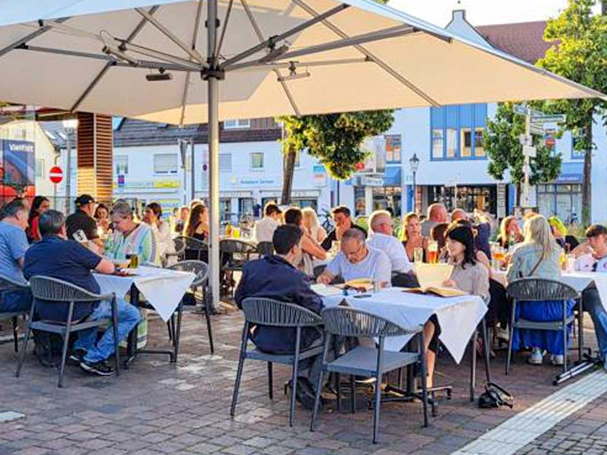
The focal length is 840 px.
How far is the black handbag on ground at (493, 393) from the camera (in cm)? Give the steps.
Edges: (477, 398), (513, 398)
True size ~ 25.8 cm
Size in pixels = 513 - 477 = 36 px
Depth = focal length * true size / size in pixels = 840 * 25.8 / 36 = 602.0 cm
